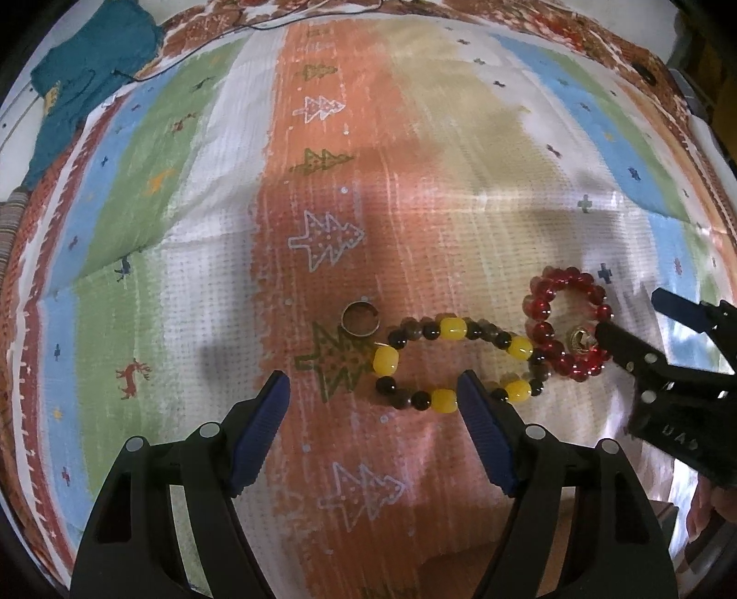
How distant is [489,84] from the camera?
0.21m

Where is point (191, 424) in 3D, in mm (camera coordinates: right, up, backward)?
(-97, -64, -119)

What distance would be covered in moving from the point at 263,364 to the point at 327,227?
0.272 ft

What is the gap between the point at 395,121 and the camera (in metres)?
0.18

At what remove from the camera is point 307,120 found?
184 millimetres

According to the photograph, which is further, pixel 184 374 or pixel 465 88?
pixel 465 88

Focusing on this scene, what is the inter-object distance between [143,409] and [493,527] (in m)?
0.21

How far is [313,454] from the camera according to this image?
0.387 feet

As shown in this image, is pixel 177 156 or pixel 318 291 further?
pixel 177 156

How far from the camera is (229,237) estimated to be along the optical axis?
14.9cm

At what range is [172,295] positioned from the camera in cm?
13.8

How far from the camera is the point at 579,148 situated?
0.19 meters

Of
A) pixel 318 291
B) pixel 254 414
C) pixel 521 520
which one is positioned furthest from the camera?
pixel 318 291

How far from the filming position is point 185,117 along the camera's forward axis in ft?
0.63

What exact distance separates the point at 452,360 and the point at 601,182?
0.21 m

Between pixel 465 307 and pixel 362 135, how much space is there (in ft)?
0.46

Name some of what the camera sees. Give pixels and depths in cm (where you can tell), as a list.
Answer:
- yellow-and-dark bead bracelet (454, 363)
- small metal ring (360, 317)
- thin cable (280, 25)
- teal garment (87, 69)
- red bead bracelet (569, 330)
- striped patterned cloth (322, 138): 17.9 cm

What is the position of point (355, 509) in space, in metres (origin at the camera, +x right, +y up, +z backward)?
(-0.008, -0.099, -0.110)
